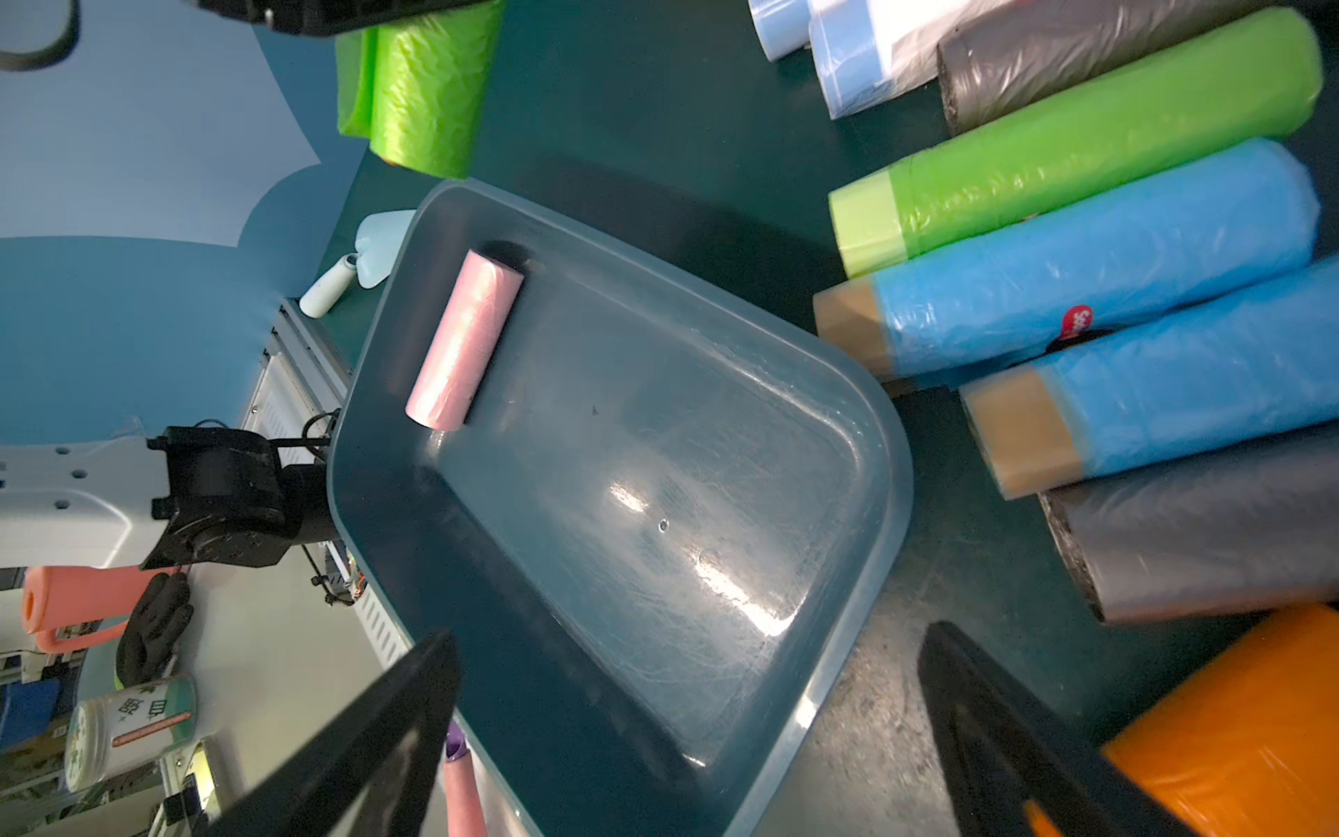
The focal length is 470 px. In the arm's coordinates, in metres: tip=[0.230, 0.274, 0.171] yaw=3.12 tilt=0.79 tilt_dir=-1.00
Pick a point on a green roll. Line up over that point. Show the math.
Green roll: at (1034, 176)
Where the gripper would land: (837, 563)
Offset right in the picture ≈ 0.087 m
Offset up in the picture ≈ 0.145 m
Picture right, in the arm's axes = (cos(yaw), sin(yaw)) = (cos(3.12), sin(3.12)) = (-1.000, 0.022)
Picture up, in the arm's axes = (-sin(yaw), cos(yaw)) = (-0.022, -1.000)
Move = offset right × picture right + offset up × picture up = 0.087 × (-1.000, 0.022) + 0.145 × (-0.022, -1.000) = (-0.090, -0.143) m
Goal = tip + move = (0.230, 0.274) + (-0.090, -0.143) = (0.140, 0.131) m
Length of the move = √((-0.090)² + (-0.143)²) = 0.169 m
Lined up before the move (within 0.02 m)? 0.169 ≥ 0.02, so no
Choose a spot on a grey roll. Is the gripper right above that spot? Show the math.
Grey roll: at (1211, 533)
Where the gripper would land: (837, 563)
Offset right in the picture ≈ 0.119 m
Offset up in the picture ≈ 0.022 m
Picture right, in the arm's axes = (cos(yaw), sin(yaw)) = (cos(3.12), sin(3.12)) = (-1.000, 0.022)
Picture up, in the arm's axes = (-sin(yaw), cos(yaw)) = (-0.022, -1.000)
Move = offset right × picture right + offset up × picture up = 0.119 × (-1.000, 0.022) + 0.022 × (-0.022, -1.000) = (-0.119, -0.019) m
Goal = tip + move = (0.230, 0.274) + (-0.119, -0.019) = (0.111, 0.255) m
Length of the move = √((-0.119)² + (-0.019)²) = 0.121 m
Lined up (within 0.02 m)? 0.121 ≥ 0.02, so no
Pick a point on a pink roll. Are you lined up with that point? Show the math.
Pink roll: at (485, 283)
Where the gripper would land: (837, 563)
Offset right in the picture ≈ -0.226 m
Offset up in the picture ≈ 0.166 m
Picture right, in the arm's axes = (cos(yaw), sin(yaw)) = (cos(3.12), sin(3.12)) = (-1.000, 0.022)
Picture up, in the arm's axes = (-sin(yaw), cos(yaw)) = (-0.022, -1.000)
Move = offset right × picture right + offset up × picture up = -0.226 × (-1.000, 0.022) + 0.166 × (-0.022, -1.000) = (0.222, -0.171) m
Goal = tip + move = (0.230, 0.274) + (0.222, -0.171) = (0.452, 0.103) m
Length of the move = √(0.222² + (-0.171)²) = 0.280 m
Lined up (within 0.02 m)? 0.280 ≥ 0.02, so no
